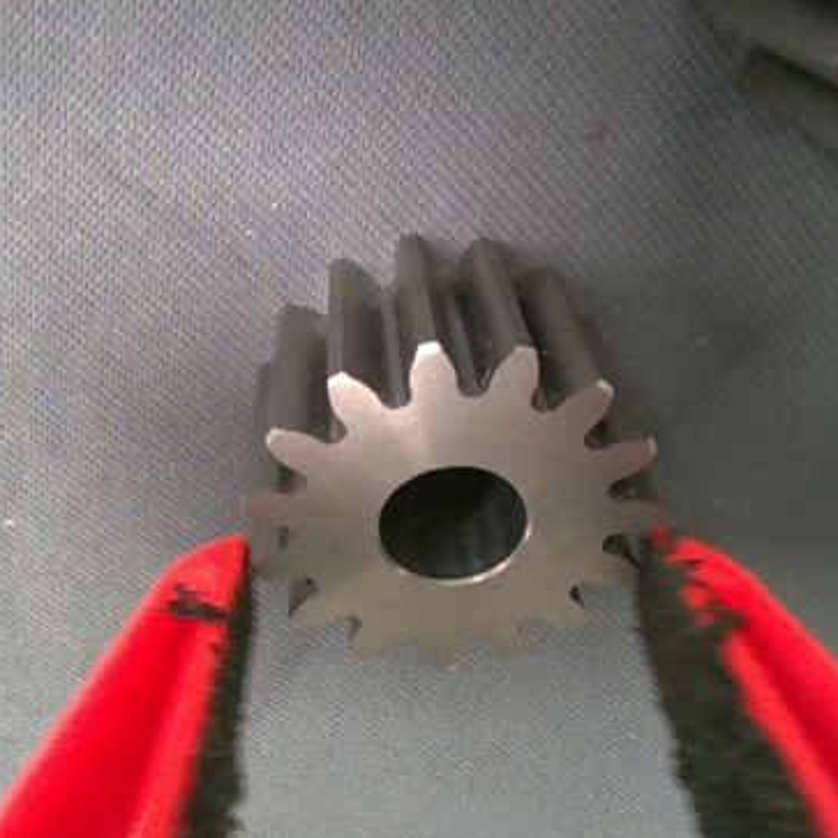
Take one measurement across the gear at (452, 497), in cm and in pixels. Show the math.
Physical span ≈ 4.2 cm
Edge pixels: (447, 661), (460, 267)
Span in pixels = √((460 - 447)² + (661 - 267)²) = 394 px
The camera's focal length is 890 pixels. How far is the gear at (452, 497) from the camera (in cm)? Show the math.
Distance = focal length · physical span / span in pixels = 890 · 4.2 / 394 = 9.5 cm
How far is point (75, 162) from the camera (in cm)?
9.4
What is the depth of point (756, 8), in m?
0.076
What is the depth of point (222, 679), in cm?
7.6
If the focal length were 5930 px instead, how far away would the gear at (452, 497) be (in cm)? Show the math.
Distance = focal length · physical span / span in pixels = 5930 · 4.2 / 394 = 63.2 cm
